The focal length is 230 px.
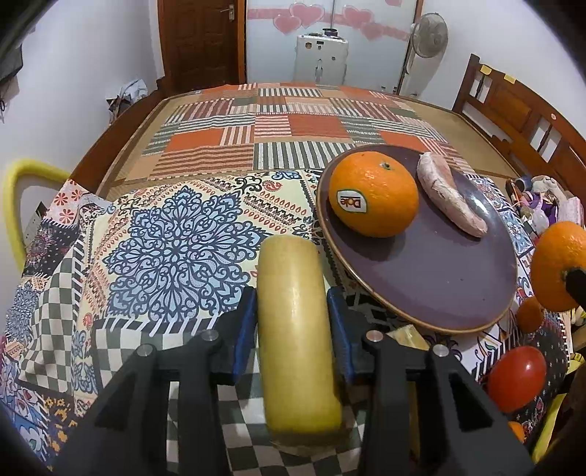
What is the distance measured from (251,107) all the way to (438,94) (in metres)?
1.594

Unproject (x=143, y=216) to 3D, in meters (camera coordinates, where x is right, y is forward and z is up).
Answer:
(-0.137, 0.172, 0.017)

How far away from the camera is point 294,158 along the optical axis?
537 millimetres

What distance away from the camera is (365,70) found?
154.9 cm

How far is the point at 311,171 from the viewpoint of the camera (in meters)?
0.214

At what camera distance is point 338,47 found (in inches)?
43.88

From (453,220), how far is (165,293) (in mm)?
237

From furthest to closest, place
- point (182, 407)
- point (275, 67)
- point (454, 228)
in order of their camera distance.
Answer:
point (275, 67), point (454, 228), point (182, 407)

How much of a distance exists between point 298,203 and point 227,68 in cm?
253.6

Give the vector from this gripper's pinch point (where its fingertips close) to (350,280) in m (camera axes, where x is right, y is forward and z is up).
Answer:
(0.038, 0.014, 0.005)

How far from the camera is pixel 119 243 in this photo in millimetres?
152

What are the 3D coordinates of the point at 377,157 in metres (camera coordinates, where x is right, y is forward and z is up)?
(0.054, 0.133, 0.051)

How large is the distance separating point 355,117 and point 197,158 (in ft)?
1.902

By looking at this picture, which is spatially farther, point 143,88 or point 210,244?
point 143,88

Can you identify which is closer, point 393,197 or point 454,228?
point 393,197

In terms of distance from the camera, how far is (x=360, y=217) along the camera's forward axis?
0.126 metres

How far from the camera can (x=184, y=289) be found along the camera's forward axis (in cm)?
13.4

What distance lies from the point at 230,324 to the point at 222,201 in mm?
124

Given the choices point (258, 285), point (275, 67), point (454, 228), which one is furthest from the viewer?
point (275, 67)

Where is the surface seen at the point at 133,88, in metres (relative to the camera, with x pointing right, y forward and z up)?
(-1.147, 1.034, 1.054)

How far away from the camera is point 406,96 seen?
5.312 feet

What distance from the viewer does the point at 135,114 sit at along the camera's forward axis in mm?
620

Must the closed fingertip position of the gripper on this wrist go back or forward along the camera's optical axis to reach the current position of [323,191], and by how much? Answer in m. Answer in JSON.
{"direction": "forward", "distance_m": 0.029}

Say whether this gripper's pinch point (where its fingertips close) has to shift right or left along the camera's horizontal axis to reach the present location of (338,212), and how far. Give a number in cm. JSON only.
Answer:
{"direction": "right", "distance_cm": 2.8}

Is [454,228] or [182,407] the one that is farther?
[454,228]

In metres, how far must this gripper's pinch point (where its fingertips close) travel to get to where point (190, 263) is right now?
0.075

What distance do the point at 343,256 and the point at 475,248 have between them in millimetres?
135
